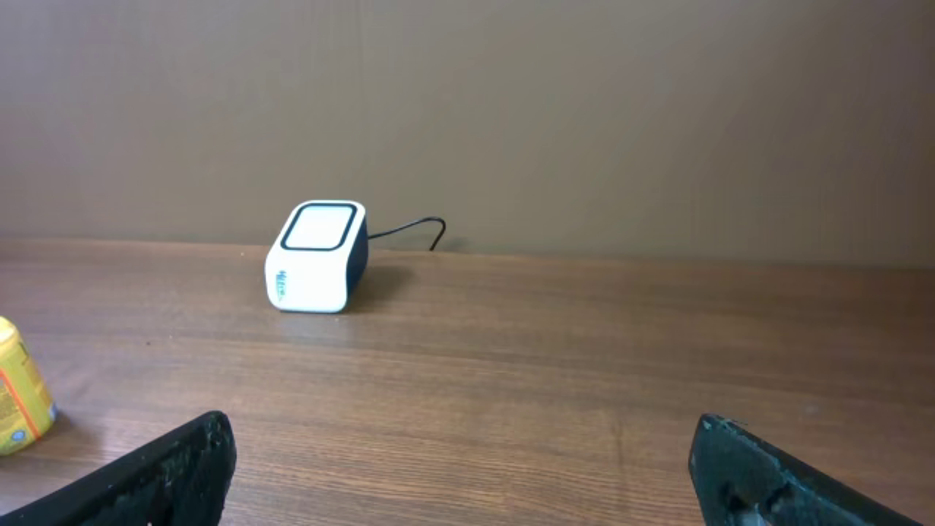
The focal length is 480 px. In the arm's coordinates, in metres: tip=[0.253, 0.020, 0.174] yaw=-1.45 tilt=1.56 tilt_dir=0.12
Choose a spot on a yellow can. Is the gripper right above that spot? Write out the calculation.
Yellow can: at (27, 408)
Going straight down, the gripper lands: below the image
Error right in the image ≈ -0.318 m
Error up in the image ≈ 0.189 m
Image right, in the arm's axes = (cos(yaw), sin(yaw)) = (cos(-1.45), sin(-1.45)) = (0.121, -0.993)
Image up, in the arm's axes = (-sin(yaw), cos(yaw)) = (0.993, 0.121)
Move = error right · image right + error up · image up = -0.318 · (0.121, -0.993) + 0.189 · (0.993, 0.121) = (0.149, 0.339) m
New position = tip + move = (0.253, 0.020) + (0.149, 0.339) = (0.402, 0.359) m
Distance to move = √(0.149² + 0.339²) = 0.370 m
Lined up (within 0.02 m)? 0.370 ≥ 0.02, so no
